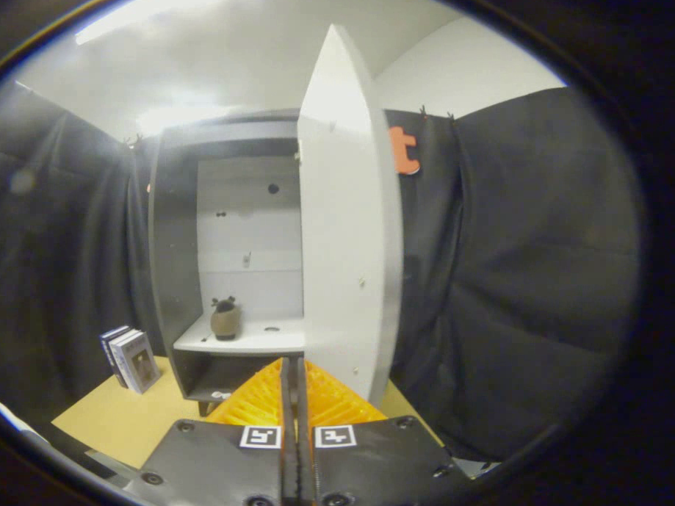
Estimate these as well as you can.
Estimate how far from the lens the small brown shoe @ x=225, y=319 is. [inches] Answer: Maybe 15.0in.
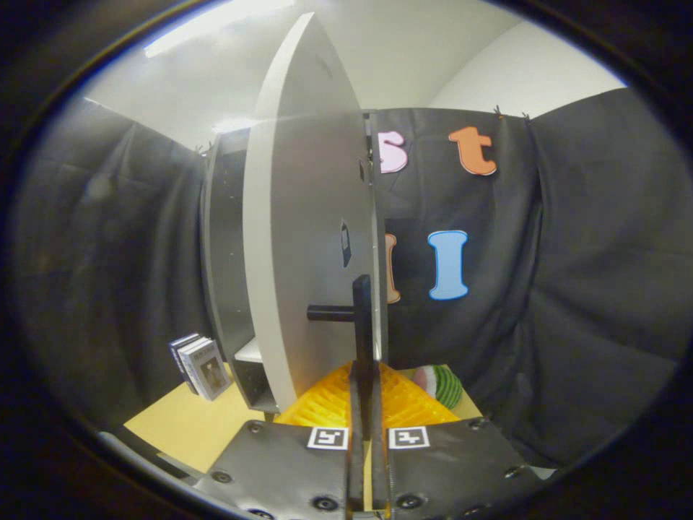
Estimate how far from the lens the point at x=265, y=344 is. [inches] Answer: Maybe 3.9in.
